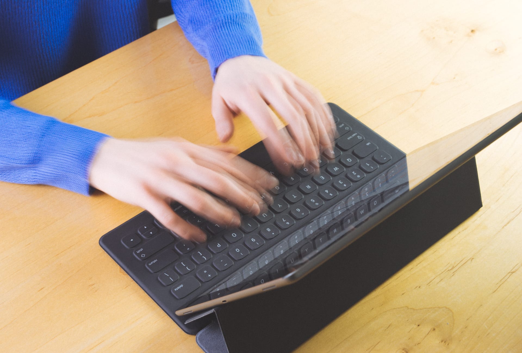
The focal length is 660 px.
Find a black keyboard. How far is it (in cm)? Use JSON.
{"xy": [267, 231], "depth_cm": 63.4}
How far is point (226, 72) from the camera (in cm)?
77.2
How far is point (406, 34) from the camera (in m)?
0.85
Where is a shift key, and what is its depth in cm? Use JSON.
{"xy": [153, 246], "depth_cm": 63.4}
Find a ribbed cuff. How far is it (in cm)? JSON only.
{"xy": [67, 156], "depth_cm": 68.1}
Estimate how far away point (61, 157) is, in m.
0.68
